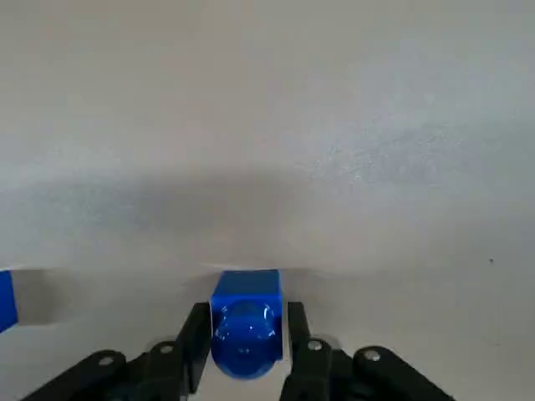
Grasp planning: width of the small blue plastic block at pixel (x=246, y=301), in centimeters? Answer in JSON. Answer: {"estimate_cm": 3}
